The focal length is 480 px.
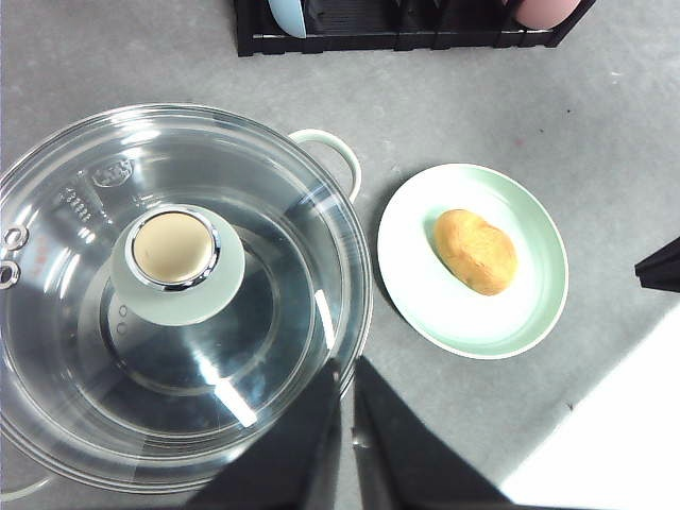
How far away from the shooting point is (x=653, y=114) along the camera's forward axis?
63.6 centimetres

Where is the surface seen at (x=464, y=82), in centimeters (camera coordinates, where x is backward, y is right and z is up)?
(-58.5, 13.4, 20.8)

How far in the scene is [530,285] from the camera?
1.695ft

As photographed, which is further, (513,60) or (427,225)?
(513,60)

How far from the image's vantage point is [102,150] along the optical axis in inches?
12.38

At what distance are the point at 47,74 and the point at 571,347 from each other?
59.1 centimetres

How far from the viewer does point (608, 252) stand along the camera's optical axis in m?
0.554

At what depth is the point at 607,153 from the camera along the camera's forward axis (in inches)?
23.54

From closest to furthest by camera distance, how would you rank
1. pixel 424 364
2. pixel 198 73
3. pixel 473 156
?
pixel 424 364, pixel 198 73, pixel 473 156

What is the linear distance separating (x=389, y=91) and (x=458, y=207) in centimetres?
15.7

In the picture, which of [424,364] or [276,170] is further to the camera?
[424,364]

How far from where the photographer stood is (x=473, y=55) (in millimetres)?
600

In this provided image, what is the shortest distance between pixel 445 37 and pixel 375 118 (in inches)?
5.54

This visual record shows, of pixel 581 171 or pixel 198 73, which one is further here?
pixel 581 171

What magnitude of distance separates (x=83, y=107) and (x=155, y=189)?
0.175 m

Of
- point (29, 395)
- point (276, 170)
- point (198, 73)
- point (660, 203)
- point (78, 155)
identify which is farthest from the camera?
point (660, 203)

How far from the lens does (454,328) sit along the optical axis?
0.481 m

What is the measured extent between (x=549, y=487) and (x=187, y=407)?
33.6cm

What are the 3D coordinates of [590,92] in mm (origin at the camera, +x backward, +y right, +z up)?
(-623, 303, 207)

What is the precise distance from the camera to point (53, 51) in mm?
479

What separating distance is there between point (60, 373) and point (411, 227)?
335mm

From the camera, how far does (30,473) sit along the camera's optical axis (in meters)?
0.371

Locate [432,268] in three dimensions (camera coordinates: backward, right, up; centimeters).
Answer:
(-49.9, 8.2, -1.4)
